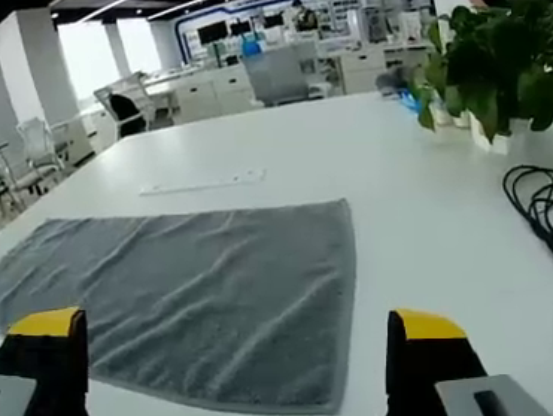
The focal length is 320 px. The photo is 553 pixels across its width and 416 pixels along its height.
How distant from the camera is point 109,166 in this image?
0.942m

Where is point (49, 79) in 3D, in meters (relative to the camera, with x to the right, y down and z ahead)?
(-3.291, -1.843, 3.480)

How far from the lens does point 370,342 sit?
10.91 inches

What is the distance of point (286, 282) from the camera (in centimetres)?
37.1

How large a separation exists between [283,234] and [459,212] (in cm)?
26.3

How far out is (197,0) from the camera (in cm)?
520.2

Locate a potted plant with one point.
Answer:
(504,49)

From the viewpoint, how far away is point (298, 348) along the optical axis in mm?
288

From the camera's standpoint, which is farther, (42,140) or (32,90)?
(32,90)

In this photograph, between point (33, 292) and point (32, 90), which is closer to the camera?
point (33, 292)

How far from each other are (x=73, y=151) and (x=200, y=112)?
2161mm

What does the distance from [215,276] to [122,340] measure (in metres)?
0.145

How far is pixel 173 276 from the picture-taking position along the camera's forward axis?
1.342 ft

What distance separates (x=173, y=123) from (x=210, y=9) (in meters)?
4.075

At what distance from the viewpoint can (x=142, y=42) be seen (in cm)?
521.1

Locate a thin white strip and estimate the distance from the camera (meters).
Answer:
[201,184], 0.661 meters

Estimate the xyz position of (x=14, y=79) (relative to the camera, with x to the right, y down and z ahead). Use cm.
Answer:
(-380.4, -181.7, 315.4)

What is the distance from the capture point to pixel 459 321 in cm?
26.7

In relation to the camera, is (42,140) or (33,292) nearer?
(33,292)
